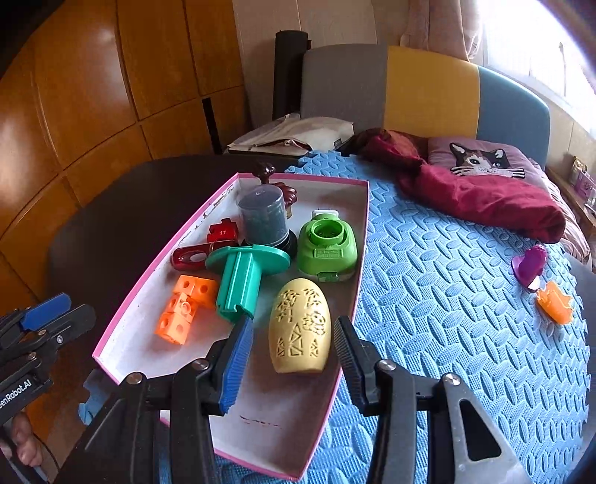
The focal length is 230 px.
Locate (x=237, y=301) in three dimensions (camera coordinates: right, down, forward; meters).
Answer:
(-0.039, 0.029, 0.155)

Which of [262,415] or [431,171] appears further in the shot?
[431,171]

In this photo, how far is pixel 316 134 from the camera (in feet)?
1.791

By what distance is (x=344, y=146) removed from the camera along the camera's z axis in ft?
2.091

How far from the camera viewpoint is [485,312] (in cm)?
15.8

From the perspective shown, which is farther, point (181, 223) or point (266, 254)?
point (181, 223)

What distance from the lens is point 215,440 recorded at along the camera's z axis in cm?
11.3

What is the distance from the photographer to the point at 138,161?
29.07 inches

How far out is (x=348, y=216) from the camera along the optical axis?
0.843 ft

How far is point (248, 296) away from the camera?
162 millimetres

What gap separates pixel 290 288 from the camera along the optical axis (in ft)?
0.541

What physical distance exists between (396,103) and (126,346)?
3.280 ft

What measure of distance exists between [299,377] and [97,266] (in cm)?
36.9

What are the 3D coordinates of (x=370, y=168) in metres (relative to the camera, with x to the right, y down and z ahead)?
(0.135, -0.159, 0.358)

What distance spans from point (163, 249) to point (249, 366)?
14.4cm

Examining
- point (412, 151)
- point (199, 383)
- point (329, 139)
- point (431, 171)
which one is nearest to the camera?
point (199, 383)

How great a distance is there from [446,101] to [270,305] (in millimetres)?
921

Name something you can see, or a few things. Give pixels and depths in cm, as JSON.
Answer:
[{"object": "blue foam mat", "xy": [447, 298], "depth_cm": 17.6}]
